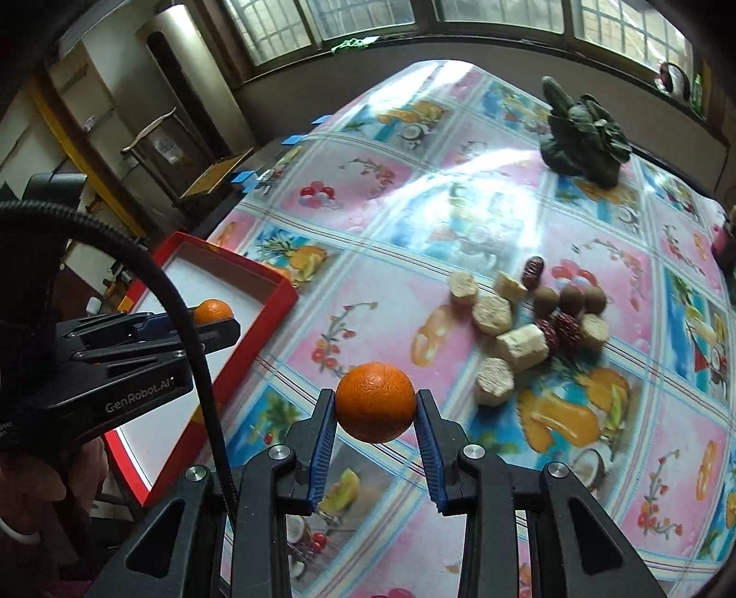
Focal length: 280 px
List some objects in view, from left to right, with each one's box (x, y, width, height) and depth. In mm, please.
- red and white box: [105, 232, 193, 274]; 210 mm
- wooden chair: [121, 107, 132, 122]; 1240 mm
- beige cylindrical chunk: [448, 271, 30, 34]; 206 mm
- beige cylindrical chunk: [472, 293, 40, 44]; 188 mm
- beige cylindrical chunk: [475, 357, 39, 49]; 164 mm
- beige cylindrical chunk: [494, 271, 34, 34]; 189 mm
- beige cylindrical chunk: [496, 324, 53, 49]; 162 mm
- brown round nut: [533, 286, 27, 32]; 180 mm
- brown round nut: [535, 319, 24, 38]; 167 mm
- brown round nut: [553, 312, 28, 39]; 168 mm
- brown round nut: [559, 284, 25, 32]; 173 mm
- beige cylindrical chunk: [580, 314, 30, 38]; 161 mm
- brown round nut: [584, 286, 23, 29]; 168 mm

